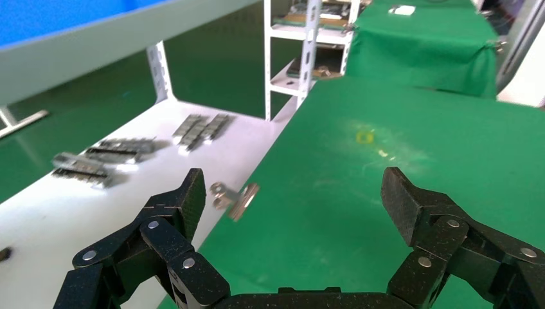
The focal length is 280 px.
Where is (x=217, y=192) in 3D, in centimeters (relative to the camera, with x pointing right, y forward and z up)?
(-8.5, 42.6, -5.2)

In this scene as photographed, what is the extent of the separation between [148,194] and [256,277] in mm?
352

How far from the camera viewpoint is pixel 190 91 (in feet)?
8.01

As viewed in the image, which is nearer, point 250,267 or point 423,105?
point 250,267

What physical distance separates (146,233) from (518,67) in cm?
209.1

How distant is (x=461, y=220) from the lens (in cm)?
10.6

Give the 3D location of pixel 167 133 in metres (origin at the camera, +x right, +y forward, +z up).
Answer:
(-0.284, 0.749, 0.066)

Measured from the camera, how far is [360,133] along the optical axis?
22.28 inches

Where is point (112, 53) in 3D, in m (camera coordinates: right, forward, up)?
(-0.110, 0.190, 0.071)

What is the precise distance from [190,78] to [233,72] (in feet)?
1.38

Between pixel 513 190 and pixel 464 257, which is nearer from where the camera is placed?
pixel 464 257

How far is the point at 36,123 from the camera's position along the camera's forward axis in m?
2.10

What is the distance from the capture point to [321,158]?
1.652 feet

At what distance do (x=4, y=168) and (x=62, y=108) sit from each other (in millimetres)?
730

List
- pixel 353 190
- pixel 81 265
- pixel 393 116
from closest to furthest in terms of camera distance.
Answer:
pixel 81 265 → pixel 353 190 → pixel 393 116

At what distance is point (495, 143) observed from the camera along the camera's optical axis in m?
0.56

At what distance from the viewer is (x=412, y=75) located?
1.29 m

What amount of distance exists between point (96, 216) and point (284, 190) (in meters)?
0.37

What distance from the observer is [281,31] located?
60.46 inches

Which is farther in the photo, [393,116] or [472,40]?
[472,40]

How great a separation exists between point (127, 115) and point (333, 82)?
78.07 inches

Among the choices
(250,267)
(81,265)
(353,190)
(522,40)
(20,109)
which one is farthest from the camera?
(20,109)

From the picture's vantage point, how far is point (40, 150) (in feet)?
6.09
